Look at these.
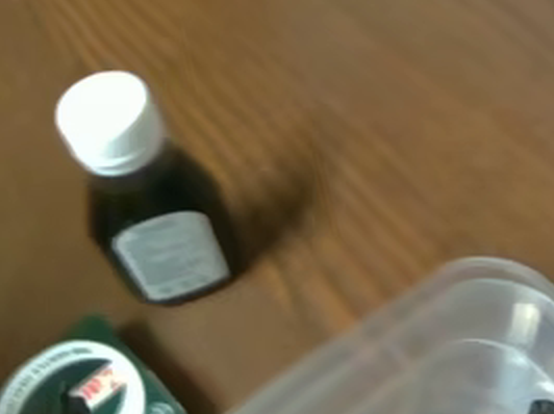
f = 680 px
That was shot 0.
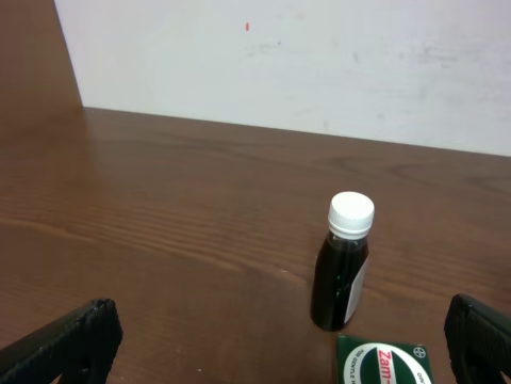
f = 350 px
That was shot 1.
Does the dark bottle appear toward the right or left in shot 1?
right
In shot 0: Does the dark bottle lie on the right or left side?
left
